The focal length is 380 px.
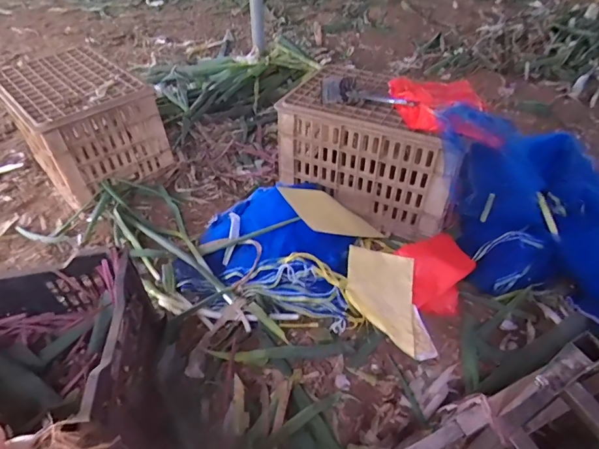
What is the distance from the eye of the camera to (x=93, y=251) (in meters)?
0.684

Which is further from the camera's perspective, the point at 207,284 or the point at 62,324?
the point at 207,284

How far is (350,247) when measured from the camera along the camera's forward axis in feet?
2.989

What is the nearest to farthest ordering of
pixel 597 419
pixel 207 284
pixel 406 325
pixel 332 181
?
pixel 597 419 < pixel 406 325 < pixel 207 284 < pixel 332 181

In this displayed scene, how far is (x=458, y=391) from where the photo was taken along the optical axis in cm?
78.5

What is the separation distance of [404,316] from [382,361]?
10.6cm

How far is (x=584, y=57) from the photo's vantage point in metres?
1.741

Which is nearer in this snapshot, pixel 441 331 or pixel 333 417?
pixel 333 417

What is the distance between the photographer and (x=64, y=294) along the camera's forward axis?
28.77 inches

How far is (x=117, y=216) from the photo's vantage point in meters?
1.070

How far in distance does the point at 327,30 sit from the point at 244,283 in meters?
1.973

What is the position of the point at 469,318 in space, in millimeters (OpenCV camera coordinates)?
(375, 208, 844)

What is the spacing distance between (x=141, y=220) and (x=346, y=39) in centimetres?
165.2

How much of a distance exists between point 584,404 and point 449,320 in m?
0.353

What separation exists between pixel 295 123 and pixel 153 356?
647 mm

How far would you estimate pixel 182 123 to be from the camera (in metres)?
1.428

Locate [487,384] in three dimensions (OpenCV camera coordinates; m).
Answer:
(0.381, 0.324, 0.775)

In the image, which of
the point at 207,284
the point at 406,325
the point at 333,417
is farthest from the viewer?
the point at 207,284

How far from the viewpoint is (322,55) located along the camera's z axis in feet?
6.755

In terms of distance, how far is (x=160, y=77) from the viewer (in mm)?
1773

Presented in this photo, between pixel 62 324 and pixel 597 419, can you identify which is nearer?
pixel 597 419

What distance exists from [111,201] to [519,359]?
1122mm

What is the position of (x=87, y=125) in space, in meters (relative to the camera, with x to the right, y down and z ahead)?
(-0.568, -0.265, 1.028)
